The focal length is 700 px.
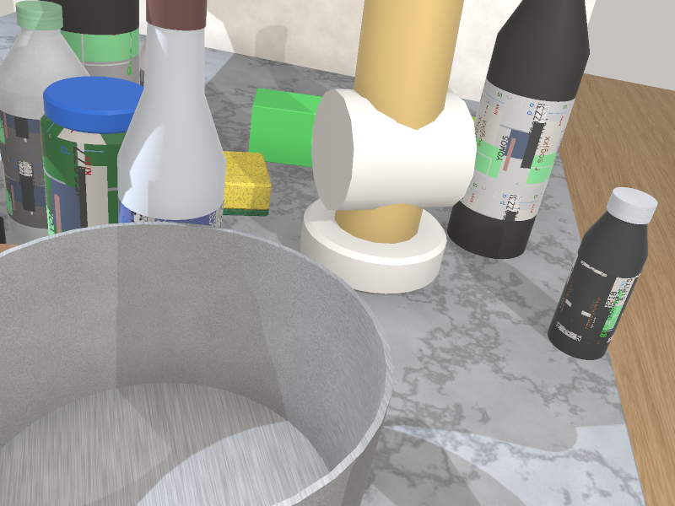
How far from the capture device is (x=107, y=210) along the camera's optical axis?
1.471 ft

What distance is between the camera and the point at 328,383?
0.379m

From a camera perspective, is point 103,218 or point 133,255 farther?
point 103,218

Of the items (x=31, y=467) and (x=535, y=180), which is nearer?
(x=31, y=467)

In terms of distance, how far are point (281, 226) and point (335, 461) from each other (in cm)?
28.8

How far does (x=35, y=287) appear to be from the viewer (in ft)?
1.162

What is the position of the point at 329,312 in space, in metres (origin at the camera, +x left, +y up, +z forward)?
(0.004, -0.031, 0.366)

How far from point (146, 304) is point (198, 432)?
3.12 inches

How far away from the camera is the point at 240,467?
384 mm

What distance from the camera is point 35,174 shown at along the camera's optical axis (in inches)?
20.36

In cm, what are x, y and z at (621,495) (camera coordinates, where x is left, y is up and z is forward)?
(-16.8, -14.3, 41.2)

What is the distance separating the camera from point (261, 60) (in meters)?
1.056

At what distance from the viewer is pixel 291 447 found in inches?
15.82

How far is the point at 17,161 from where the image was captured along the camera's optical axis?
1.686 feet

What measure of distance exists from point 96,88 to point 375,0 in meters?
0.197

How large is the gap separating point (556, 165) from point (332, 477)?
0.695 meters

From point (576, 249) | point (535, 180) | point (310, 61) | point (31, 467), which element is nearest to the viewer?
point (31, 467)

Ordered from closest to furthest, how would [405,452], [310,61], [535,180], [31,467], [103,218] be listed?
[31,467], [405,452], [103,218], [535,180], [310,61]

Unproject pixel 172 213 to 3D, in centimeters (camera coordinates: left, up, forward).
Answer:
(9.0, 2.1, 38.0)

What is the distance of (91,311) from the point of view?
1.267ft

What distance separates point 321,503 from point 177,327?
19.2 cm

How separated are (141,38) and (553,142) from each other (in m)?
0.717

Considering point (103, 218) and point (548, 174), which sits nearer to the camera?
point (103, 218)
